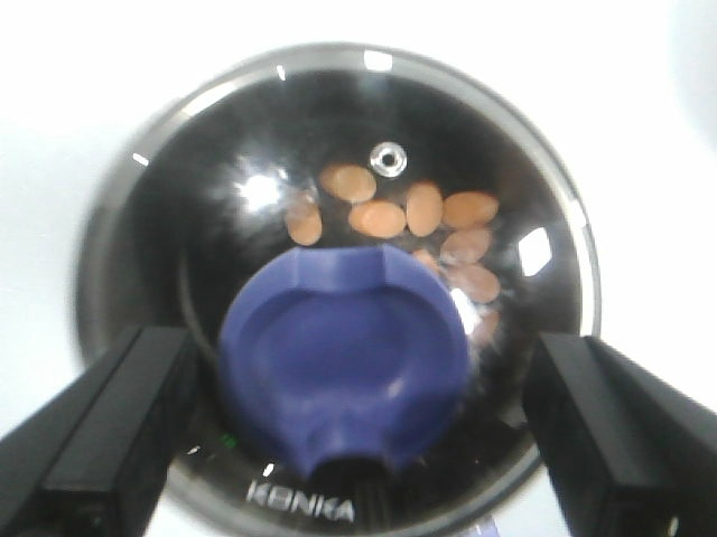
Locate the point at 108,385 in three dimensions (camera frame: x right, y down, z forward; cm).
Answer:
(-4.1, 2.3, 9.0)

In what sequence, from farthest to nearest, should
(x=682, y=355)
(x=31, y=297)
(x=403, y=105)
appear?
(x=682, y=355) → (x=31, y=297) → (x=403, y=105)

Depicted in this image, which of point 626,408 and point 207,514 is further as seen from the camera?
point 207,514

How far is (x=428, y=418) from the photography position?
13.0cm

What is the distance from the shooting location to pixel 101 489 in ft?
0.23

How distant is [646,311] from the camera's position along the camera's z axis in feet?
0.90

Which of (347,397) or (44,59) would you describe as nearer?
(347,397)

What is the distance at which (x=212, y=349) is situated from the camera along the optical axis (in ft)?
0.81

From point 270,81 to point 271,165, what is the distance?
0.125 ft

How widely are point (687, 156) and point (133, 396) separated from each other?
10.69 inches

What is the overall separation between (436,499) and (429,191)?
12.3cm

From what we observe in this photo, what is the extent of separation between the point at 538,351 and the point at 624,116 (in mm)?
200

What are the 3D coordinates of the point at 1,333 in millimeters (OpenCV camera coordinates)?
(-166, 41, 259)

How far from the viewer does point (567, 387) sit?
9.1 centimetres

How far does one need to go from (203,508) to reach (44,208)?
0.15m

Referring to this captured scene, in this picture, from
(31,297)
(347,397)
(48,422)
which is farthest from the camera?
(31,297)

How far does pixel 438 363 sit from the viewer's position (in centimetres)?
12.8

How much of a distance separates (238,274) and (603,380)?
7.18 inches

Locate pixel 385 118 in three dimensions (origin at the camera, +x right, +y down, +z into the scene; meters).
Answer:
(0.011, -0.055, 0.236)

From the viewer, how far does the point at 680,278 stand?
273mm

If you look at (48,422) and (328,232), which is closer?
(48,422)

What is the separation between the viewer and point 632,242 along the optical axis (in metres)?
0.27

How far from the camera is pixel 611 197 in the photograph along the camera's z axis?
0.27 meters
